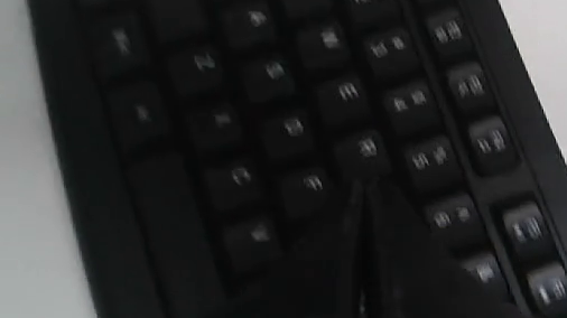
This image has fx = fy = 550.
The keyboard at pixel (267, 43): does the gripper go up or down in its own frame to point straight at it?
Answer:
Up.
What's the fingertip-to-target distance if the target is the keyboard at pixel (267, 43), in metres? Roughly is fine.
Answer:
0.08m.
